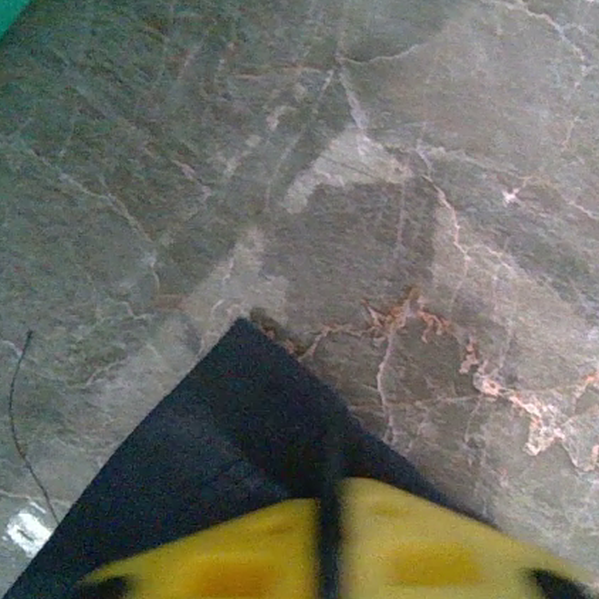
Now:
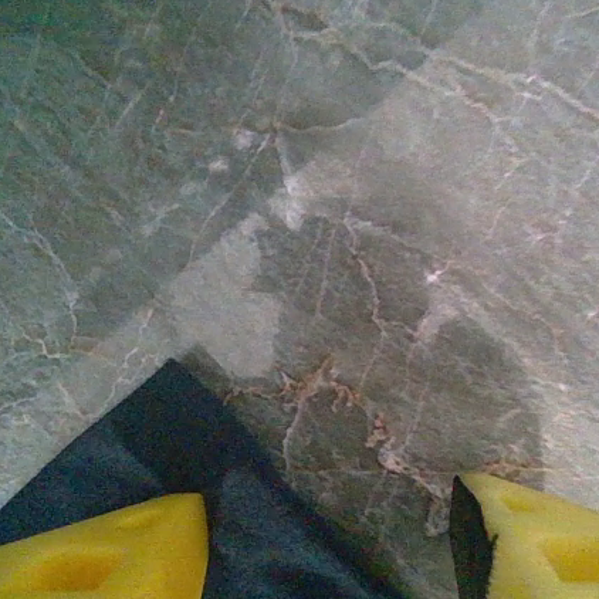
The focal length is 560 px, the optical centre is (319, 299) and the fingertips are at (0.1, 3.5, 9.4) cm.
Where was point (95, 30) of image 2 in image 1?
out of view
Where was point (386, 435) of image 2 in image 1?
[479, 359]
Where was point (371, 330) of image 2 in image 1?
[454, 255]
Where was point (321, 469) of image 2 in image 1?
[417, 400]
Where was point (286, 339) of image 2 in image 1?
[369, 274]
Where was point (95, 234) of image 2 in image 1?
[169, 191]
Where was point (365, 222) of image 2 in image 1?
[438, 148]
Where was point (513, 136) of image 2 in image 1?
[580, 44]
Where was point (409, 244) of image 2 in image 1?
[484, 165]
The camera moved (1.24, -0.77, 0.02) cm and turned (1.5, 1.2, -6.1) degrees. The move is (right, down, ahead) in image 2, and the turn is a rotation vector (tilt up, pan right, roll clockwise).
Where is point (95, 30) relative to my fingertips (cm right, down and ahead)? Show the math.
In image 1: out of view, so can't triangulate
Depth ≈ 9.2 cm
Right of the camera = (x - centre x) × depth / focal length = (95 - 319) × 9.2 / 560 = -3.7 cm
Down from the camera = (y - centre y) × depth / focal length = (30 - 299) × 9.2 / 560 = -4.4 cm
Offset = (right, down, depth) - fingertips = (-3.7, -4.4, 9.2) - (0.1, 3.5, 9.4) = (-3.8, -7.9, -0.2) cm
Between the fingers? no
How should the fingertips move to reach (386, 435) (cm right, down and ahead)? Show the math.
In image 1: (479, 359)
Lens distortion: small
Corrected for the turn = (479, 359) rotated by (-1.5, -1.2, 6.1) degrees = (459, 389)
Parallax in x = 459 - 386 = 73 px
Pixels from centre = 459 - 319 = 140 px
Depth = (focal length × move right - pixels from centre × move ahead) / parallax = (560 × 1.24 - 140 × 0.02) / 73 = (694.4 - 2.8) / 73 = 691.6 / 73 = 9.5 cm
Right of the camera = (x - centre x) × depth / focal length = (386 - 319) × 9.5 / 560 = 1.1 cm
Down from the camera = (y - centre y) × depth / focal length = (435 - 299) × 9.5 / 560 = 2.3 cm
Offset = (right, down, depth) - fingertips = (1.1, 2.3, 9.5) - (0.1, 3.5, 9.4) = (1.0, -1.2, 0.1) cm
Between the fingers? maybe
